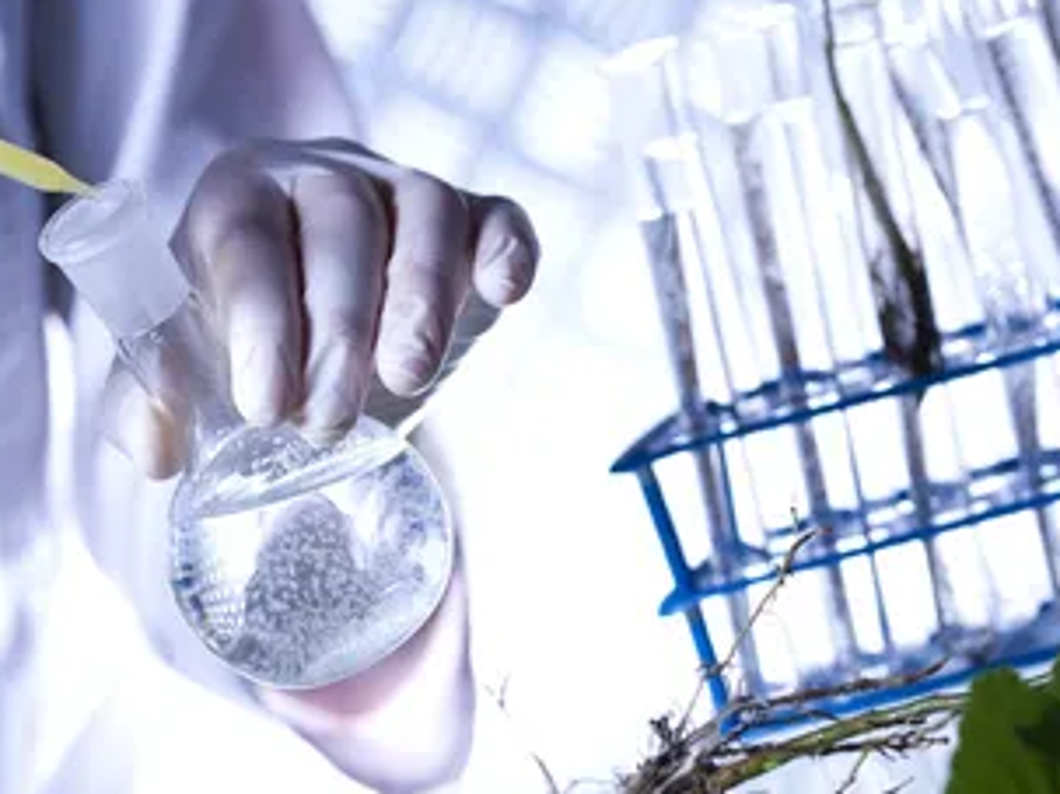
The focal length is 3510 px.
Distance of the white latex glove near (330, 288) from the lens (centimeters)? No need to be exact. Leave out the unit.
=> 90
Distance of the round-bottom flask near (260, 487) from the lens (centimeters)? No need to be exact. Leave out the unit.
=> 79
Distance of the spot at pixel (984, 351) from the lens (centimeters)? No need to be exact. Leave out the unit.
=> 87
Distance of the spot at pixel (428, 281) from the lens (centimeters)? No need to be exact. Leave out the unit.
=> 93
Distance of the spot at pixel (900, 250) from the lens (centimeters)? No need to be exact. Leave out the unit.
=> 86
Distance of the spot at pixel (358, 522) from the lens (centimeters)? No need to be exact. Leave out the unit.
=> 78
